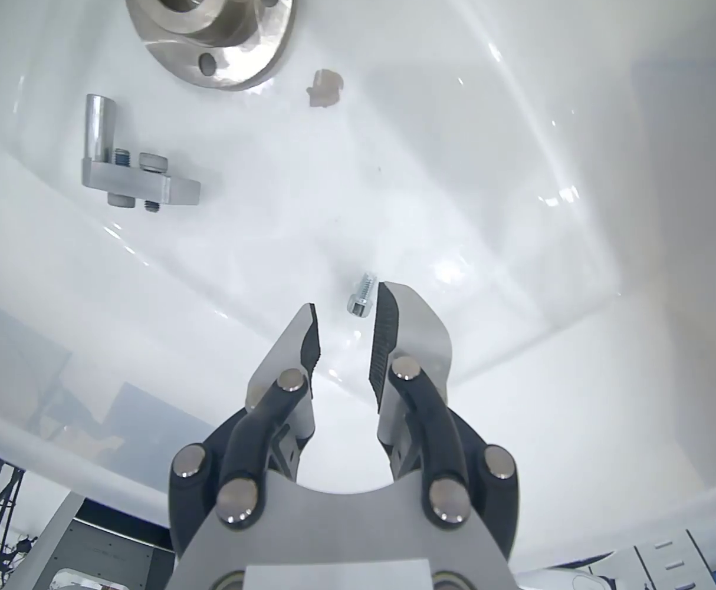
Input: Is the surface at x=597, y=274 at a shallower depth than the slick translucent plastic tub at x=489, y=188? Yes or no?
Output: No
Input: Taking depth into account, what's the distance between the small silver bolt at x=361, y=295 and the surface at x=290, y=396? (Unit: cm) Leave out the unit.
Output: 8.2
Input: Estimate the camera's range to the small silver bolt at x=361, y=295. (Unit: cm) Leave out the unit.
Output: 15.6
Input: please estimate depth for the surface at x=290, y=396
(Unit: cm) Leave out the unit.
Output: 8.3
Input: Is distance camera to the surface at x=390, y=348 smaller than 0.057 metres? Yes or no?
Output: No
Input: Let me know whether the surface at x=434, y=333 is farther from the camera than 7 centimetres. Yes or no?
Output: Yes
